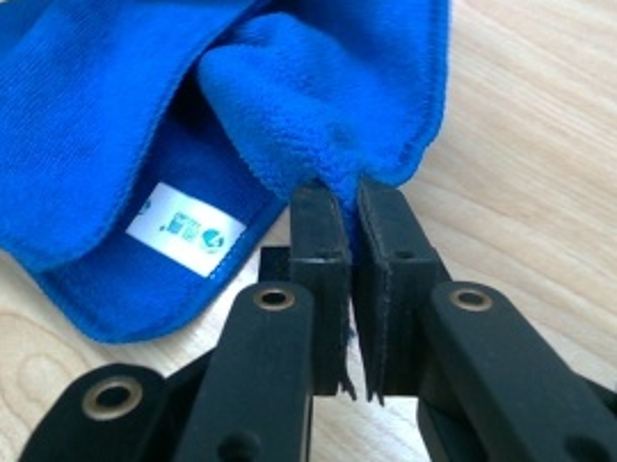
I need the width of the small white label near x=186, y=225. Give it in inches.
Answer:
0.8 inches
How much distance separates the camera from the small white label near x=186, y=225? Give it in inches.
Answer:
6.5 inches
